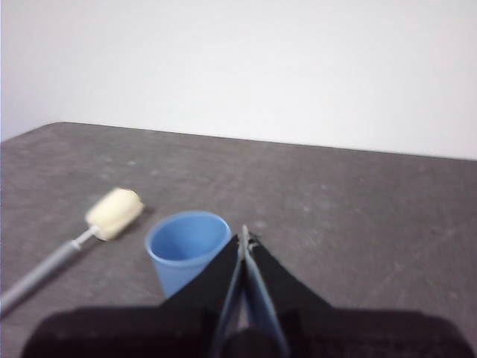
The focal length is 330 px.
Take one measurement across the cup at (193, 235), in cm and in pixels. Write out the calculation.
Physical size ≈ 7.7 cm
Opposite edges: (154, 267), (219, 216)
Size in the image = √((219 − 154)² + (267 − 216)²) = 83 px
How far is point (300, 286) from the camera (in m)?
0.09
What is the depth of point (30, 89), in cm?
96.7
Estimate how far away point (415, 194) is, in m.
0.57
